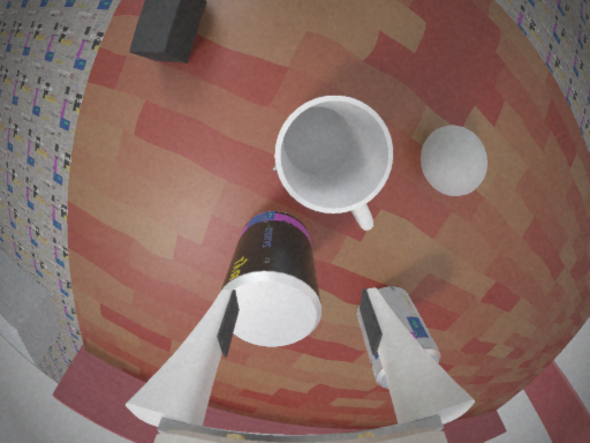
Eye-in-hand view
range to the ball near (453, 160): 17.0 centimeters
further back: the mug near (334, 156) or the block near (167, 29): The mug
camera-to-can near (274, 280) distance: 14.9 centimeters
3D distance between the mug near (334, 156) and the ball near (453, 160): 10.7 centimeters
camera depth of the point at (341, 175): 20.5 centimeters
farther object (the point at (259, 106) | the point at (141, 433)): The point at (141, 433)
